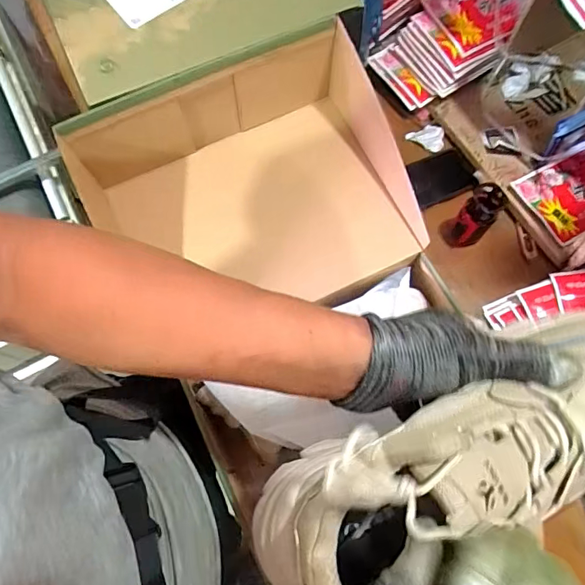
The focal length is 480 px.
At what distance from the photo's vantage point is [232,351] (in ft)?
0.991

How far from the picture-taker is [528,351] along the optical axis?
29.1 cm

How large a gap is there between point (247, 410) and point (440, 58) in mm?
591

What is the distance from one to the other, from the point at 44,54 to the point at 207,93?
4.201 feet

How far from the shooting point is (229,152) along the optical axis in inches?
24.31

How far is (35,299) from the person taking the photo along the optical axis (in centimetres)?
28.3

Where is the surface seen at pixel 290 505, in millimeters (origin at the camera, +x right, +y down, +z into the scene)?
(-1, 143, 324)

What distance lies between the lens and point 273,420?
0.545 m

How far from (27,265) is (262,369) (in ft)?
0.494

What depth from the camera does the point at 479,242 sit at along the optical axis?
726 mm

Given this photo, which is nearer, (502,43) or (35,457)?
(35,457)

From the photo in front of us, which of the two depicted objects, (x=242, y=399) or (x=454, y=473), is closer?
(x=454, y=473)

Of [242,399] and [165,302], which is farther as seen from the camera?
[242,399]

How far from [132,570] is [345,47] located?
543mm

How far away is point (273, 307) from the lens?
0.994ft

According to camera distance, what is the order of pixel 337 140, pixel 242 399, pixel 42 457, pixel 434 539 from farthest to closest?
pixel 337 140
pixel 242 399
pixel 42 457
pixel 434 539

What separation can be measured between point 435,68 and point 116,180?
0.506 m

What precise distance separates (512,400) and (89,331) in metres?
0.259

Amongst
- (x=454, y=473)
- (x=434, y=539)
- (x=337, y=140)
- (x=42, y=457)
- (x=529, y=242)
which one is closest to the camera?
(x=434, y=539)

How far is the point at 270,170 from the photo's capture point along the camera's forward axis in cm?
61.8

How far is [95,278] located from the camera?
0.287 meters

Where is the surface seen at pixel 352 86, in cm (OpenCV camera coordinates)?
(7.4, -25.5, 59.7)

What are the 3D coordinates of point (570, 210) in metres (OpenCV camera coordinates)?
(0.403, -0.119, 0.699)
